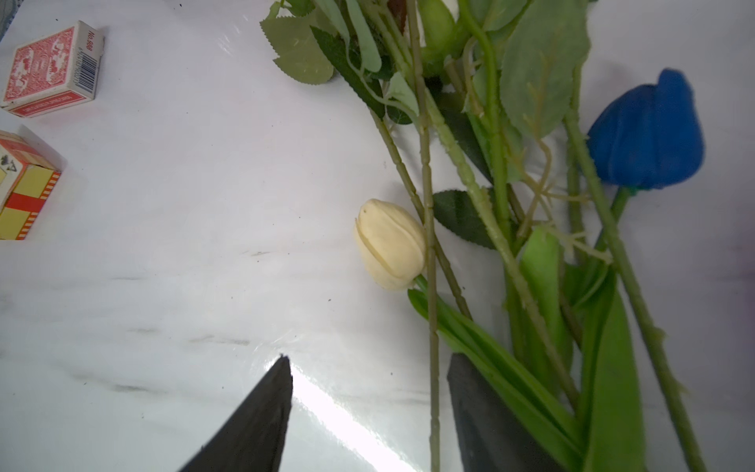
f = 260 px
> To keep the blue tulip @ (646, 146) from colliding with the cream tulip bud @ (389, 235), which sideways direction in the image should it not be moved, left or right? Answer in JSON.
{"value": "left"}
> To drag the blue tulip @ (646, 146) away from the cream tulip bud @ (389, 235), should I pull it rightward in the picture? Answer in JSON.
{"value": "yes"}
